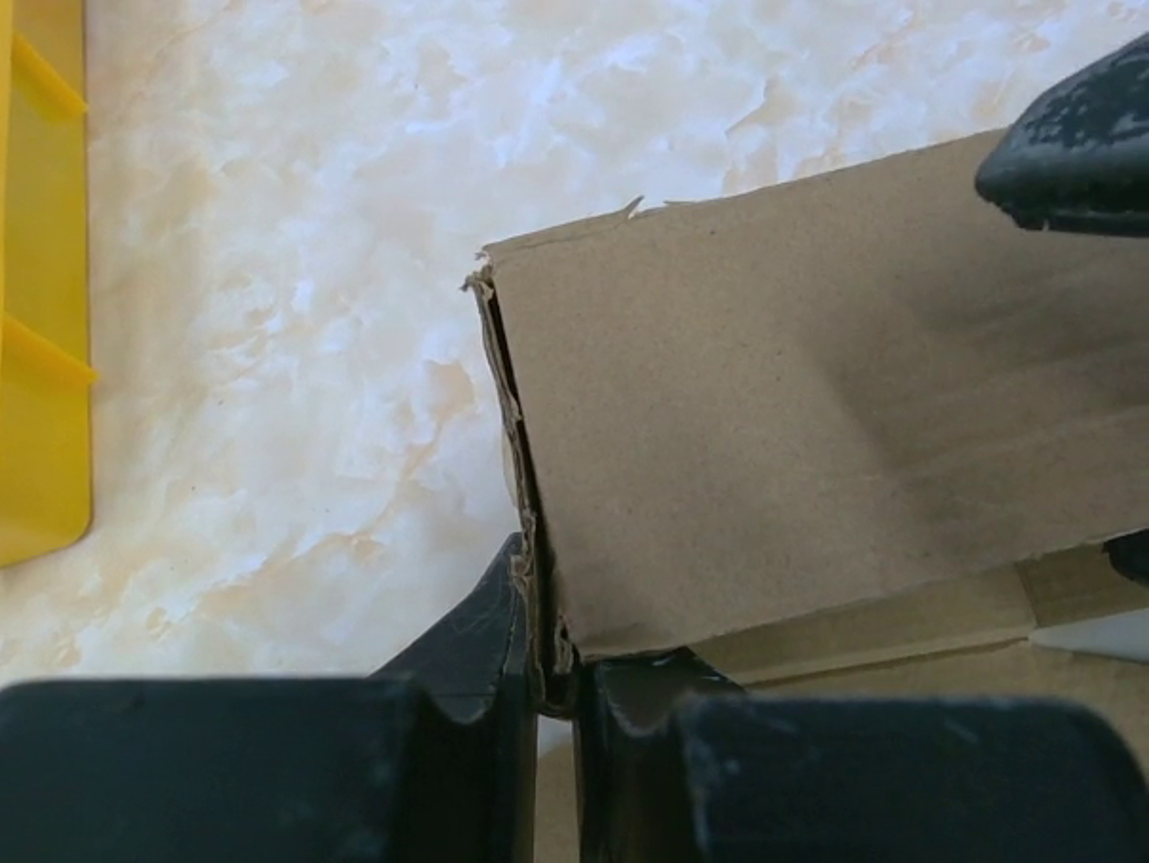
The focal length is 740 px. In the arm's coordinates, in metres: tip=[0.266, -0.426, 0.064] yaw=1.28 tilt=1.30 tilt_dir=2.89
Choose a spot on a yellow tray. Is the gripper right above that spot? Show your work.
Yellow tray: pixel (12, 299)
Spot straight below the gripper: (555, 552)
Error right in the picture: about -0.158 m
Error up in the picture: about 0.083 m
Picture right, in the arm's axes = (cos(yaw), sin(yaw)) = (cos(1.28), sin(1.28)) = (0.287, 0.958)
Picture up, in the arm's axes = (-sin(yaw), cos(yaw)) = (-0.958, 0.287)
Move = error right * picture right + error up * picture up = -0.158 * (0.287, 0.958) + 0.083 * (-0.958, 0.287) = (-0.125, -0.128) m
Goal = tip + move = (0.266, -0.426) + (-0.125, -0.128) = (0.141, -0.554) m
Distance to move = sqrt((-0.125)^2 + (-0.128)^2) = 0.179 m
Lined up (within 0.02 m)? 0.179 >= 0.02, so no
